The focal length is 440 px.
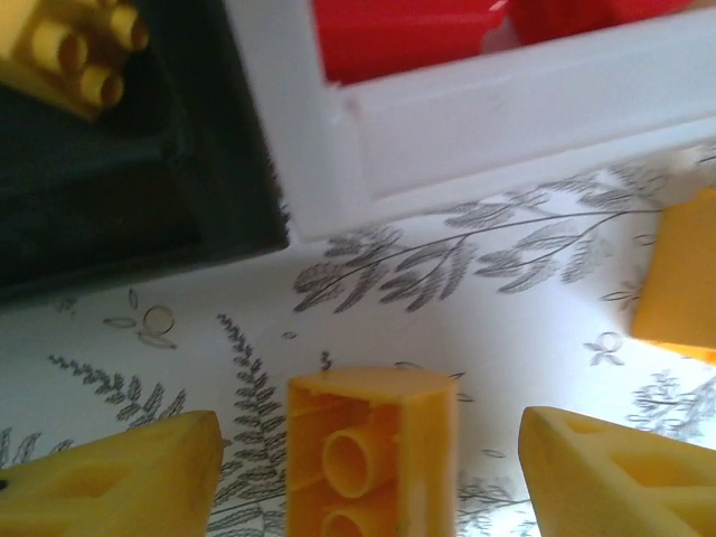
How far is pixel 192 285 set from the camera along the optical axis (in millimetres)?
112

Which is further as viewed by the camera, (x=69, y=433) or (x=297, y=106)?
(x=69, y=433)

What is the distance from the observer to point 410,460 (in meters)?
0.08

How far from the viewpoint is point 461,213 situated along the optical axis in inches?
4.64

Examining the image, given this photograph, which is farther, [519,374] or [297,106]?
[519,374]

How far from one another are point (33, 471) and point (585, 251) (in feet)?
0.42

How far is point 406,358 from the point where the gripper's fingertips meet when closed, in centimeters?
2.5

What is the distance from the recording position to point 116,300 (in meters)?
0.11

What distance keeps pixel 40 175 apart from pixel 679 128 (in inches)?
4.56

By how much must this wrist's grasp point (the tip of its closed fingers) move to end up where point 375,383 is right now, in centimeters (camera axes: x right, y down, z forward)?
(0.1, -1.0, -0.2)

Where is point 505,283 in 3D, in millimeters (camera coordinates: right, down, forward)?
(39, 4, 117)

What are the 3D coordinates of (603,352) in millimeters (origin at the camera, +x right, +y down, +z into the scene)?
(66, 23, 118)

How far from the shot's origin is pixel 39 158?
4.28 inches

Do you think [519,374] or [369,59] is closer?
[369,59]

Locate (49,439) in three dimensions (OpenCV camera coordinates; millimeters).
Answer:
(-78, 42, 107)

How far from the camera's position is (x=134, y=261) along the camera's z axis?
0.08 m

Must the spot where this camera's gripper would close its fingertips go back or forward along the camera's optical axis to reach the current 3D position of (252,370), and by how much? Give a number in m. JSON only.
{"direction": "forward", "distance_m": 0.018}

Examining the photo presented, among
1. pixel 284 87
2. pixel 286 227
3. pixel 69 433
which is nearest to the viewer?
pixel 284 87

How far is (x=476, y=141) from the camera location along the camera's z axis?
0.256 ft

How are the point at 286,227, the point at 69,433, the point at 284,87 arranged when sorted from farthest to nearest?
the point at 69,433, the point at 286,227, the point at 284,87

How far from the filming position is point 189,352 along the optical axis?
0.11 meters

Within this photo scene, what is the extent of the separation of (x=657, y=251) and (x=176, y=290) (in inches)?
5.11

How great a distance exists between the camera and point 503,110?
0.08 metres

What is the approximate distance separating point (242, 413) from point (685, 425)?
11.9cm

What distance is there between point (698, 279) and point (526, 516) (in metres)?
0.07

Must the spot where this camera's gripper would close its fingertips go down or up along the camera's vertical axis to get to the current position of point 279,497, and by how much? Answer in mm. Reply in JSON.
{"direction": "down", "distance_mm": 24}

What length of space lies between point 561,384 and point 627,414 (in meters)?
0.02
